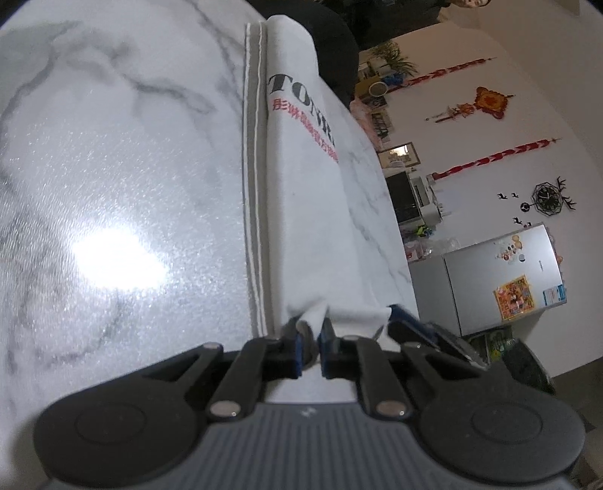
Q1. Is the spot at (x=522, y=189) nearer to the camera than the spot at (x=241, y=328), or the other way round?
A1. That's the spot at (x=241, y=328).

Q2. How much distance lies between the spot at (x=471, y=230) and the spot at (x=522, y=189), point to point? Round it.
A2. ~67 cm

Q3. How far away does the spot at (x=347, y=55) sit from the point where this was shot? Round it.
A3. The depth is 78 cm.

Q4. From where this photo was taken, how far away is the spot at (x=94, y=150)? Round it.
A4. I'd estimate 9 cm.

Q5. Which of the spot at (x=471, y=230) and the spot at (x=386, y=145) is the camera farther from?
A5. The spot at (x=386, y=145) is farther.

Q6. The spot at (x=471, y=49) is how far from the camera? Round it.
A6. Depth: 235 cm.

